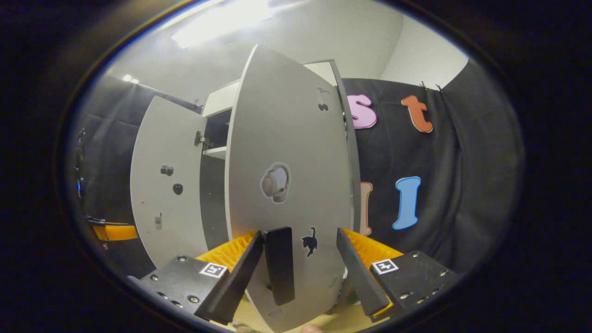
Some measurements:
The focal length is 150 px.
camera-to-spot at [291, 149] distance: 7.6in.
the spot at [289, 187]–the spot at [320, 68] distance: 16.5in.
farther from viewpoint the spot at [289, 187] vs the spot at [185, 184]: The spot at [185, 184].
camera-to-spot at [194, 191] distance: 15.7in.
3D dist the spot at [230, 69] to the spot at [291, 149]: 67.3in.
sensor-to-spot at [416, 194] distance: 20.6in.
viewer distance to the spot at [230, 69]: 45.0in.
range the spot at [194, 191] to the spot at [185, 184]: 1.8in.
